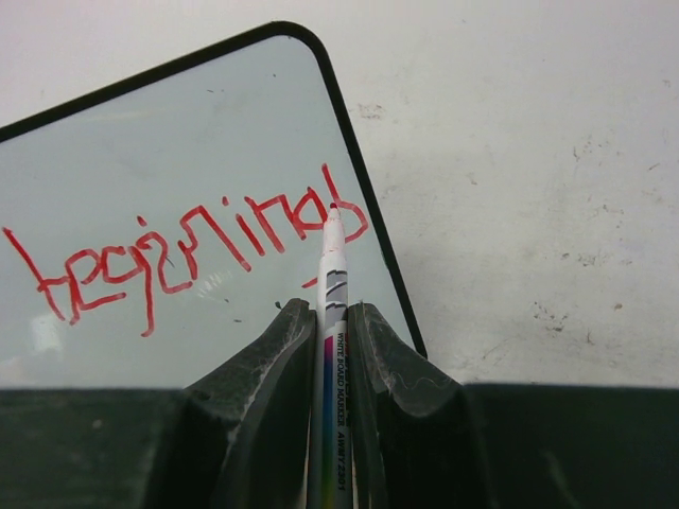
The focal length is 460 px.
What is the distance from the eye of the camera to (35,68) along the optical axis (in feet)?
1.840

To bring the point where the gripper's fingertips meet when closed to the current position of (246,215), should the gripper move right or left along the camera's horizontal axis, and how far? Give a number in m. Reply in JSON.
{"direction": "left", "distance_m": 0.043}

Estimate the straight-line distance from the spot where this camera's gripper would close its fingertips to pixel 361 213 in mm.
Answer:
90

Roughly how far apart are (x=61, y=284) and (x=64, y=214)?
38mm

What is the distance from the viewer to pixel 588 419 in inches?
1.21

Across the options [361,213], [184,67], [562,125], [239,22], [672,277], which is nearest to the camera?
[184,67]

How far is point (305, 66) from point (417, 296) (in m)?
0.179

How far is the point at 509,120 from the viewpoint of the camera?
372 millimetres

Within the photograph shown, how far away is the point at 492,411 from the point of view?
0.102 feet

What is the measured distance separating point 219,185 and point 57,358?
0.441 ft

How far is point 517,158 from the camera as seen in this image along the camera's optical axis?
0.355 metres

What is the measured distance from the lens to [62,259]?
22.8 centimetres

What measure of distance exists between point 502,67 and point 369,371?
0.387m

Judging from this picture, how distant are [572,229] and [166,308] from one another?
269mm

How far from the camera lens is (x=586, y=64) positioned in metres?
0.381

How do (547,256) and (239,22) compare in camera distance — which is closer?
(547,256)

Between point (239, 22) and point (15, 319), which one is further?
point (239, 22)

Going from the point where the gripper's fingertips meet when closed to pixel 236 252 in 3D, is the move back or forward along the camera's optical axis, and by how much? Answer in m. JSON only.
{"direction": "forward", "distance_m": 0.084}

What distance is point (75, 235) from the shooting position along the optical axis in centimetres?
22.4

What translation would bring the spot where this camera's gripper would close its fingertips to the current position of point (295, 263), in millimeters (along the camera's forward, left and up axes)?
(89, 20, 13)

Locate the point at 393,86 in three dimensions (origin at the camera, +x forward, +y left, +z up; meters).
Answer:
(0.417, -0.049, 0.152)

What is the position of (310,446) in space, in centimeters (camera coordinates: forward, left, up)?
(10.8, 0.7, -4.5)

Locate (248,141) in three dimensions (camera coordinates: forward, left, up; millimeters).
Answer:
(213, 42, 52)

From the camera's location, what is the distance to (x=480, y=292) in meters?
0.315

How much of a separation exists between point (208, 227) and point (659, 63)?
0.377 meters

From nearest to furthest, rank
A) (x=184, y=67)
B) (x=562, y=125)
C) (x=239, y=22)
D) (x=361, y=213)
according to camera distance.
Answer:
(x=184, y=67) < (x=361, y=213) < (x=562, y=125) < (x=239, y=22)

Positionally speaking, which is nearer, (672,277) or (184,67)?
(184,67)
